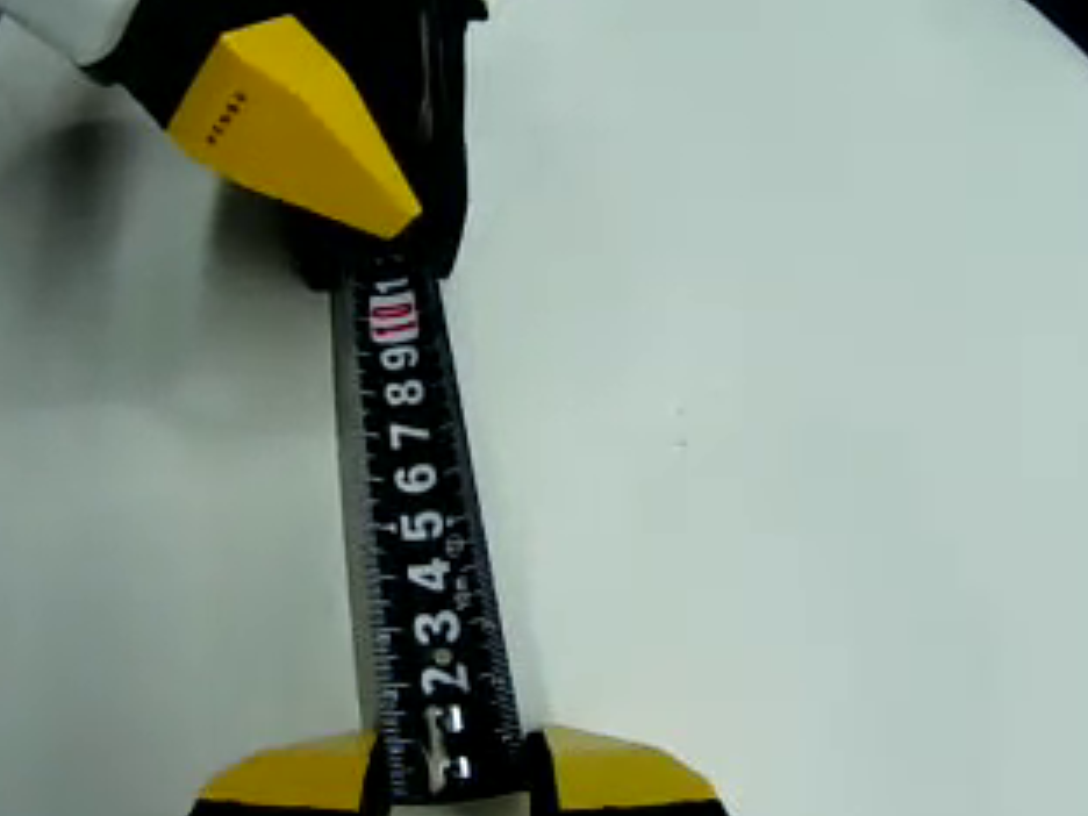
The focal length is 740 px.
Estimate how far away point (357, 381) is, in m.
0.150
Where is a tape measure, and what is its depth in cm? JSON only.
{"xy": [427, 618], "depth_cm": 12.5}
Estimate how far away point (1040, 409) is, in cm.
15.7
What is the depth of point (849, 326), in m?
0.172
